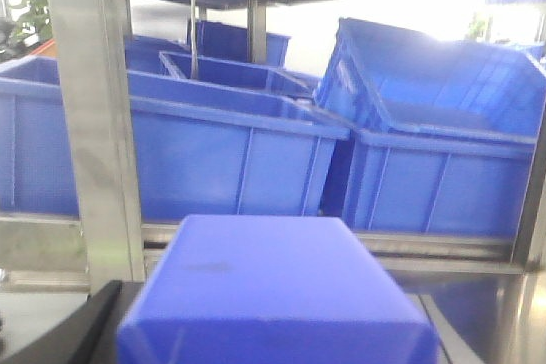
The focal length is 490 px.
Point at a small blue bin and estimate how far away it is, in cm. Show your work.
Location: (270, 342)
Edge pixels: (118, 347), (436, 347)
Apparent span = 436 - 118 = 318 px
Real span ~ 4.4 cm
Depth = focal length * real span / apparent span = 490 * 4.4 / 318 = 6.8 cm
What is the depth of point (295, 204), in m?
0.708
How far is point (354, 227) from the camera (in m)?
0.718
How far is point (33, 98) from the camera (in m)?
0.567
